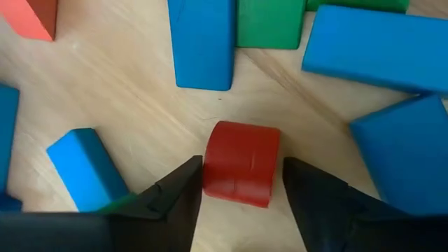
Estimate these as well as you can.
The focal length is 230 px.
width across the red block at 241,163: 3.0 centimetres
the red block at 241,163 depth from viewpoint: 9.3 centimetres
